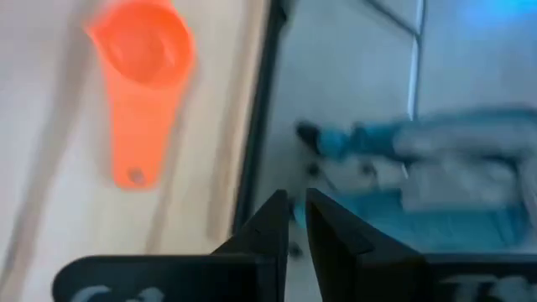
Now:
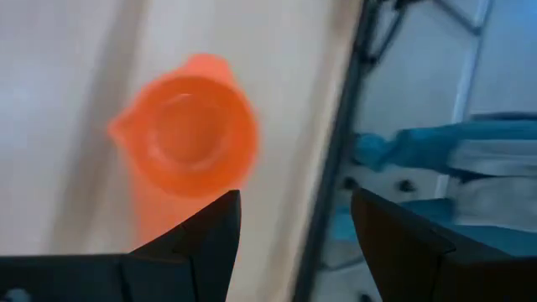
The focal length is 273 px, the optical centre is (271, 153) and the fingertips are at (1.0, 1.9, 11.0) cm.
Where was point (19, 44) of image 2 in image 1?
out of view
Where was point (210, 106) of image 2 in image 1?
[156, 25]
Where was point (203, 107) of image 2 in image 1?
[152, 26]
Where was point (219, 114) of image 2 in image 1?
[162, 33]
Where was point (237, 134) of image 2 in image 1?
[177, 46]
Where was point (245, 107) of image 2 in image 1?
[181, 25]
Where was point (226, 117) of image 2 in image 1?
[169, 34]
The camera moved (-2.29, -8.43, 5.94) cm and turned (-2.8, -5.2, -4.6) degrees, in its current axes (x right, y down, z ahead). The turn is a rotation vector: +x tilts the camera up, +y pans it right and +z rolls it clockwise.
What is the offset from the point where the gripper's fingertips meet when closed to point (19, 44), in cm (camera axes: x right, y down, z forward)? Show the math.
Match in image 1: out of view, so can't triangulate
Estimated depth: about 12.0 cm
Right of the camera: about -11.2 cm
Down from the camera: about -4.9 cm
From the fingertips = (right, down, depth) - fingertips = (-11.2, -4.9, 12.0) - (1.0, 1.9, 11.0) = (-12.2, -6.8, 1.0) cm
Is that point where the fingertips would close? no
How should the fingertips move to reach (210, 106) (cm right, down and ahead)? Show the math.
Match in image 1: (156, 25)
Lens distortion: small
Corrected for the turn = (156, 25) rotated by (2.8, 5.2, 4.6) degrees = (193, 5)
Parallax in y = 5 - 106 = -101 px
Pixels from centre = 5 - 153 = -148 px
Depth = (focal length * move down - pixels from centre * move ahead) / parallax = (273 * (-8.43) - (-148) * 5.94) / (-101) = (-2301.39 - (-879.12)) / (-101) = -1422.27 / (-101) = 14.1 cm
Right of the camera = (x - centre x) * depth / focal length = (210 - 271) * 14.1 / 273 = -3.2 cm
Down from the camera = (y - centre y) * depth / focal length = (106 - 153) * 14.1 / 273 = -2.4 cm
From the fingertips = (right, down, depth) - fingertips = (-3.2, -2.4, 14.1) - (1.0, 1.9, 11.0) = (-4.2, -4.3, 3.1) cm
Is that point where the fingertips would close? no
